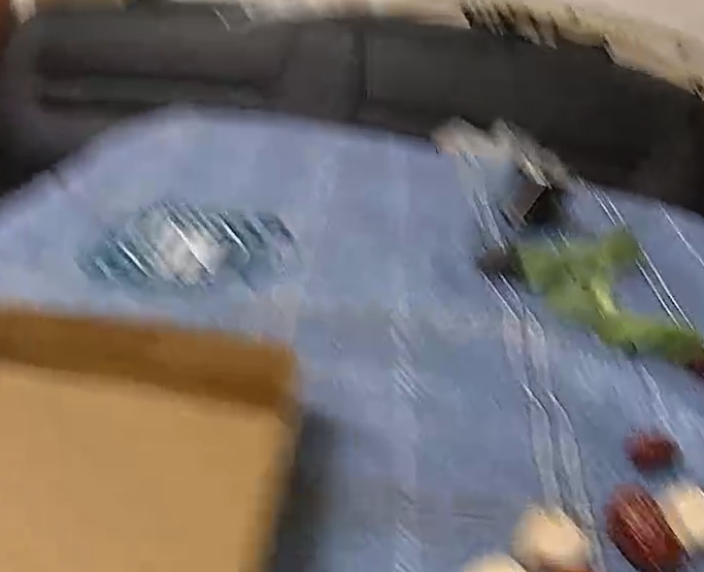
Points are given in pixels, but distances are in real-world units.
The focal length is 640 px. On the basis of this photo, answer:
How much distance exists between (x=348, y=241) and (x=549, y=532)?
0.293 metres

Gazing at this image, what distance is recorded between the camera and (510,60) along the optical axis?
130.1 cm

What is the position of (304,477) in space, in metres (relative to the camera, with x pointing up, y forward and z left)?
(-0.082, 0.268, 0.022)

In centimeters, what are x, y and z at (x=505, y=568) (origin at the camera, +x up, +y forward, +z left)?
(-9.9, 20.4, -5.3)

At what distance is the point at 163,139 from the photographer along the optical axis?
636 mm

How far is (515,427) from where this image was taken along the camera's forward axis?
12.24 inches

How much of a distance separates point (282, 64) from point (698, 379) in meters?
1.163

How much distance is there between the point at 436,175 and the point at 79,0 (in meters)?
1.270

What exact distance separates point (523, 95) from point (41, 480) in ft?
4.100

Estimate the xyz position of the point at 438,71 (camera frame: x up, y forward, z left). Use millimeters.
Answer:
(464, 1299, -163)

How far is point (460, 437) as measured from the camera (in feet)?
0.986

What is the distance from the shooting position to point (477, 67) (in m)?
1.296

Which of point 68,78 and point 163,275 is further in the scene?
point 68,78

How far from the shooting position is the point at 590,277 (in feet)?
1.562

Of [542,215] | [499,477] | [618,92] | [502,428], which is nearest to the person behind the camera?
[499,477]

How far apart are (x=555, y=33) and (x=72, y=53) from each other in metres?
1.141

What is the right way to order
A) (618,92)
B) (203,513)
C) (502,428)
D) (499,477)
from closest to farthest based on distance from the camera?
(203,513)
(499,477)
(502,428)
(618,92)

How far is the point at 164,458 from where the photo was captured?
0.265 metres

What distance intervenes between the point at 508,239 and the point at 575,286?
0.302ft

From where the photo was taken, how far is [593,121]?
1.283 metres

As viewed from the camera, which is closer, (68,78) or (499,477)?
(499,477)

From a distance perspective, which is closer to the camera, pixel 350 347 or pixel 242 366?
pixel 242 366

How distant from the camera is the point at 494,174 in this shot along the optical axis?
689 millimetres
